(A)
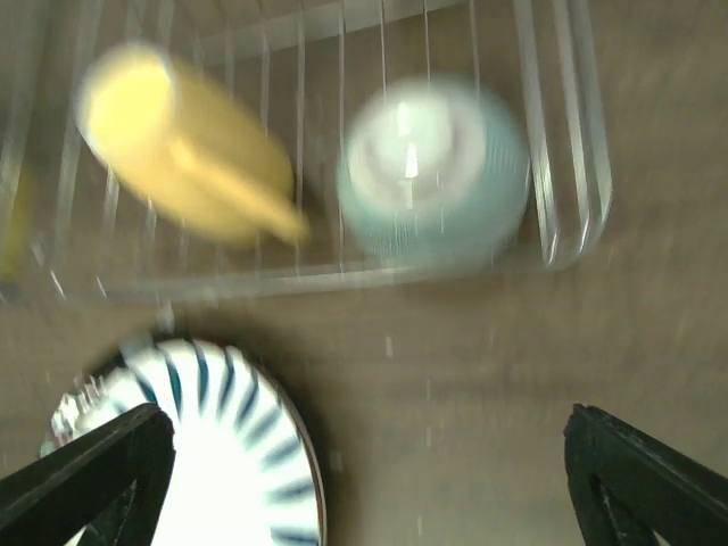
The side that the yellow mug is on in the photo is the left.
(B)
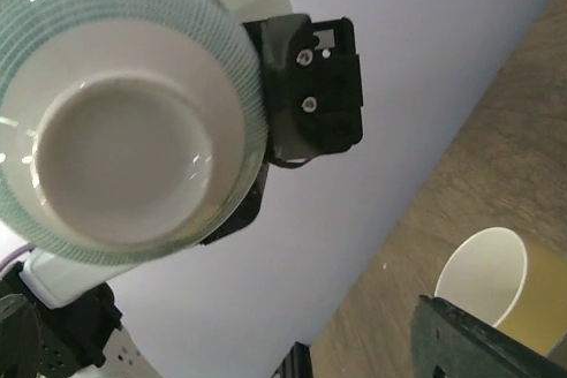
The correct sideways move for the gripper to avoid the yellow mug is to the left.
